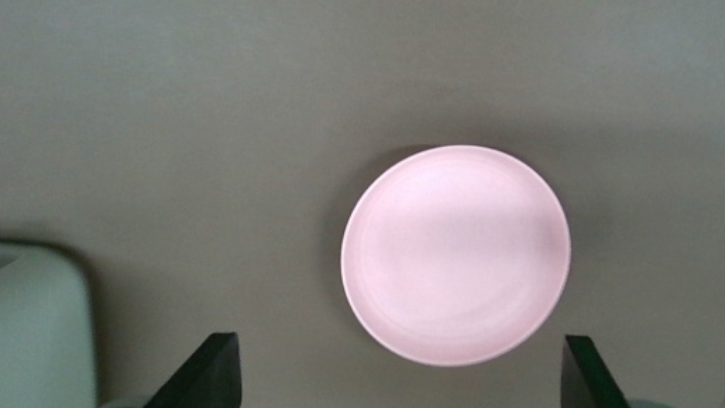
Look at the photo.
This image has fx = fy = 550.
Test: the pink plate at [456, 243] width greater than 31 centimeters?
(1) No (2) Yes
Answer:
1
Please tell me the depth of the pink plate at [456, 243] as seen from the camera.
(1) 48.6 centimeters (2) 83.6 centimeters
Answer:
1
